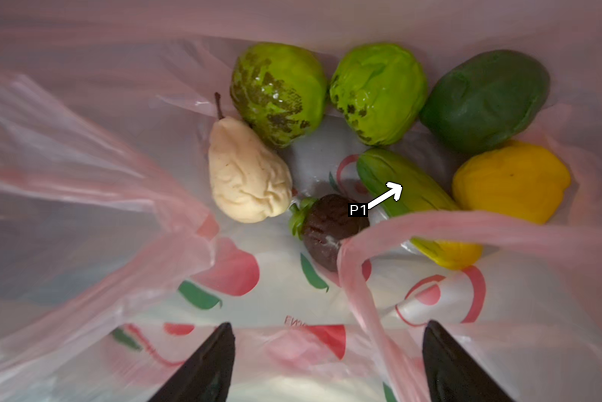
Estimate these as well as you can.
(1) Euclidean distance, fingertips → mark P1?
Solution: approx. 0.130 metres
